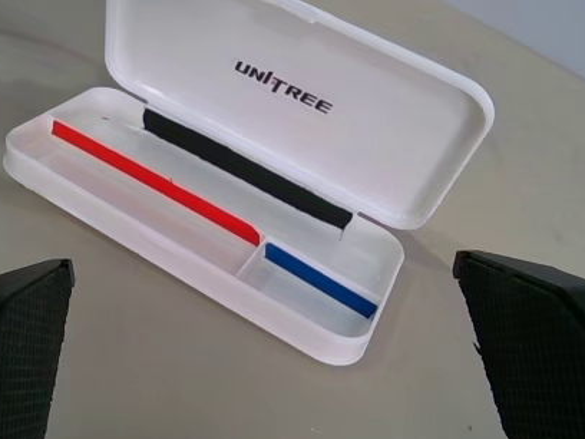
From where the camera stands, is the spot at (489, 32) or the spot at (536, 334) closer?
the spot at (536, 334)
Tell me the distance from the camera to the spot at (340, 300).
27.3 centimetres
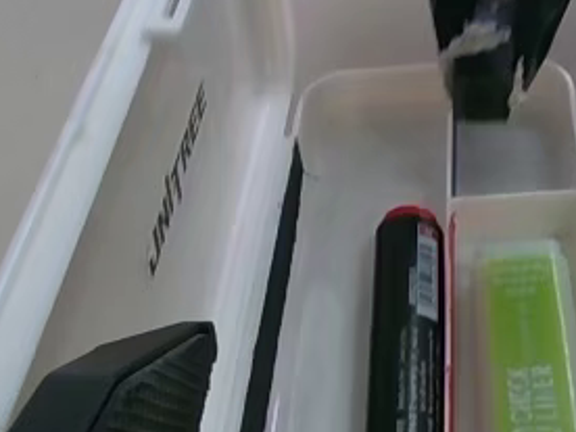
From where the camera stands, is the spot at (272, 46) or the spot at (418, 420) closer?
the spot at (418, 420)
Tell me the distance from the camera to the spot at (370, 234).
23.6 centimetres
